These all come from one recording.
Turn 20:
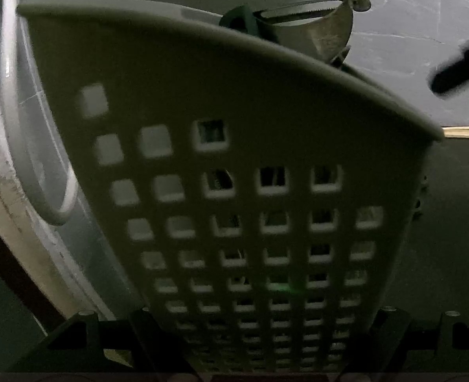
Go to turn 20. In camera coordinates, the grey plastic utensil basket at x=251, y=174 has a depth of 5 cm.
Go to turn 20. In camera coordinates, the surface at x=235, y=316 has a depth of 8 cm.
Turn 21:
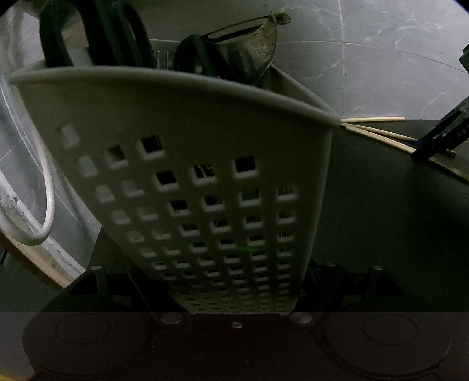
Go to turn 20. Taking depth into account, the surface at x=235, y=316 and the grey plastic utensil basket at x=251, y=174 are 4 cm apart.
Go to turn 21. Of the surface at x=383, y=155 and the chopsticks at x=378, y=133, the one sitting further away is the chopsticks at x=378, y=133.
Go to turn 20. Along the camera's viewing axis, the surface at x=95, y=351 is 7 cm out.
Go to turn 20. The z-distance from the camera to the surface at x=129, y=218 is 6 cm.
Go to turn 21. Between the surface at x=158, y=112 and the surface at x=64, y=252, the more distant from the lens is the surface at x=64, y=252.
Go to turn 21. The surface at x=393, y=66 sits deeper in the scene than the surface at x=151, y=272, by 20 cm.
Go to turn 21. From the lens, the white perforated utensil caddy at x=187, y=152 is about 5 cm away.
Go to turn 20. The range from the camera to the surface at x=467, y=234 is 22 cm.
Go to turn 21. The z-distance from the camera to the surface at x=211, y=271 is 8 cm.
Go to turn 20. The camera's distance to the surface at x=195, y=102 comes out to 5 cm.
